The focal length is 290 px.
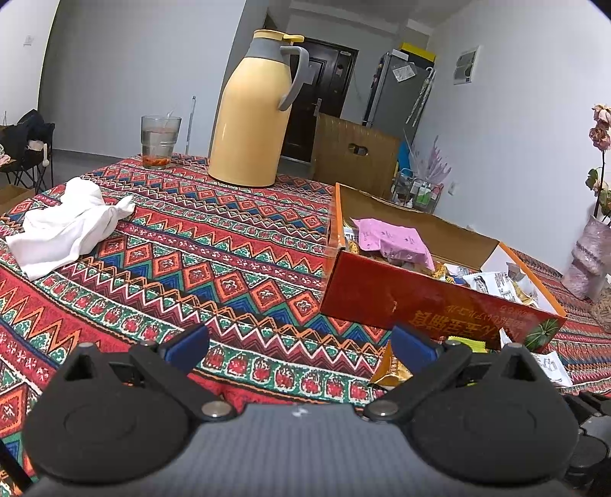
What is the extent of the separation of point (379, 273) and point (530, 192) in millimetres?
1289

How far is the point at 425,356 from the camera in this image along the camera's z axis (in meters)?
0.103

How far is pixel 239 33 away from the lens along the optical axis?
203.1 centimetres

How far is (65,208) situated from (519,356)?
0.398m

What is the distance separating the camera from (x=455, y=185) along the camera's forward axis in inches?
68.44

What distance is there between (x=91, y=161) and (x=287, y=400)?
138.09 inches

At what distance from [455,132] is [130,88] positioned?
3045 millimetres

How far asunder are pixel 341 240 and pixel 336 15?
4742 millimetres

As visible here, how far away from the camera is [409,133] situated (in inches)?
106.50

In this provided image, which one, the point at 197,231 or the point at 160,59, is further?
the point at 160,59

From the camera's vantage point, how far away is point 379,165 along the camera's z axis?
3.737 ft

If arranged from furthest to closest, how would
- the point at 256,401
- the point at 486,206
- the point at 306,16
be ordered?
the point at 306,16 → the point at 486,206 → the point at 256,401

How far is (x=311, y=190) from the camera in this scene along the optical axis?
595 mm

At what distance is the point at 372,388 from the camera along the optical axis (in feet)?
0.644

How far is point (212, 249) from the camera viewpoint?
0.307 m

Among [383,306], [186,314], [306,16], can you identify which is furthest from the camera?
[306,16]

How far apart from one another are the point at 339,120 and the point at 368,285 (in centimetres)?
101.2

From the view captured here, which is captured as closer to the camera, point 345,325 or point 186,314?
point 186,314

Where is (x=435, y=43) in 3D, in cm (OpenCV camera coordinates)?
(155.1, -244.8, 234.0)

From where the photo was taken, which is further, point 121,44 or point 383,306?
point 121,44

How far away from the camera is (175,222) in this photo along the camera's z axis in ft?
1.117

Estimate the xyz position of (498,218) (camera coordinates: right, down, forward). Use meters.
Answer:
(1.021, -0.191, 1.217)

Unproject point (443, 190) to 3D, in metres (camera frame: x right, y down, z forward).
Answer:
(1.056, -0.479, 1.890)
